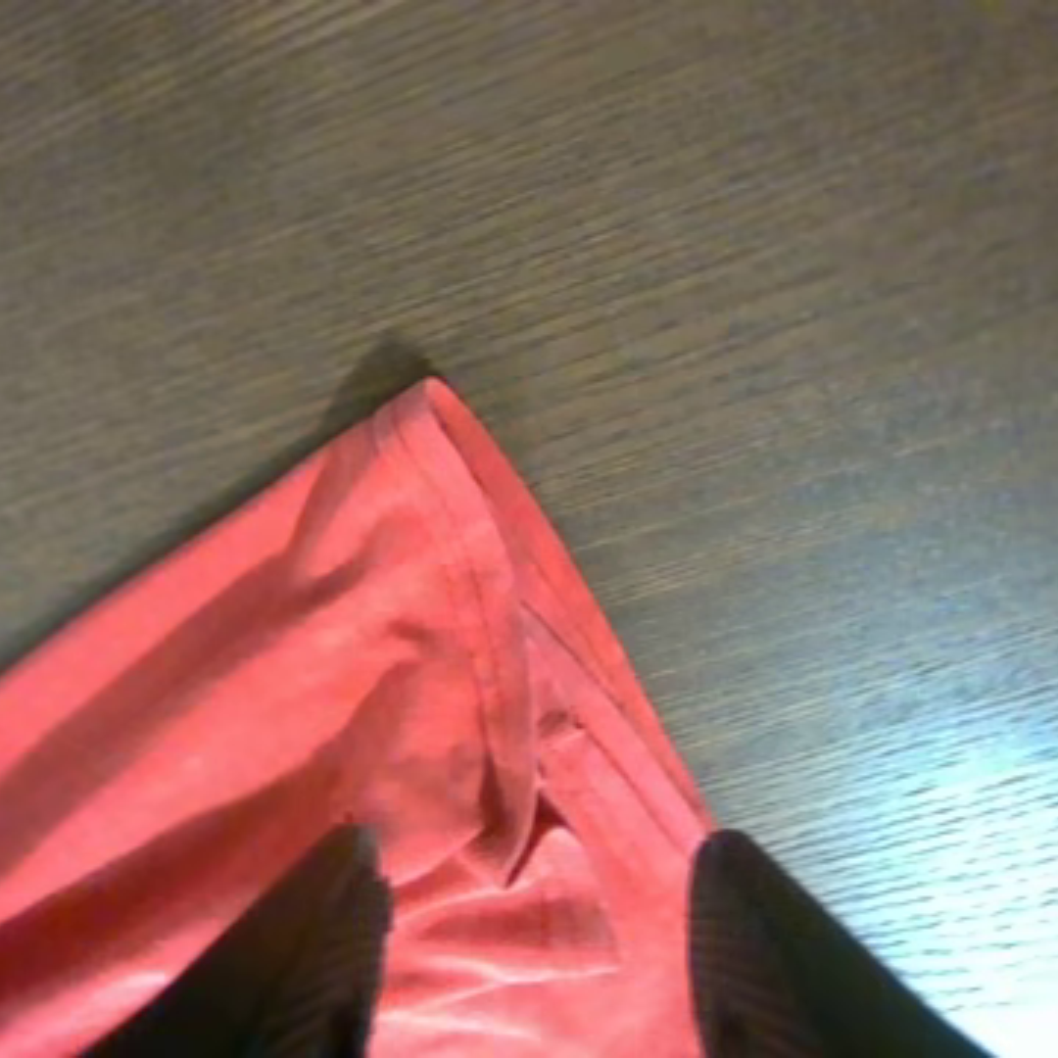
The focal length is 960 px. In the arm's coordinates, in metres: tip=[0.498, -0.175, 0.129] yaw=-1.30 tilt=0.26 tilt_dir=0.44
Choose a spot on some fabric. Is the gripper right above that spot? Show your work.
Fabric: pixel (354, 665)
Going straight down, the gripper lands at: (559, 577)
Error right in the picture ≈ -0.050 m
Error up in the picture ≈ -0.023 m
Picture right, in the arm's axes = (cos(yaw), sin(yaw)) = (cos(-1.30), sin(-1.30)) = (0.267, -0.964)
Picture up, in the arm's axes = (-sin(yaw), cos(yaw)) = (0.964, 0.267)
Move = error right × picture right + error up × picture up = -0.050 × (0.267, -0.964) + (-0.023) × (0.964, 0.267) = (-0.036, 0.042) m
New position = tip + move = (0.498, -0.175) + (-0.036, 0.042) = (0.462, -0.133) m
Length of the move = √((-0.036)² + 0.042²) = 0.055 m
Lined up (within 0.02 m)? 0.055 ≥ 0.02, so no
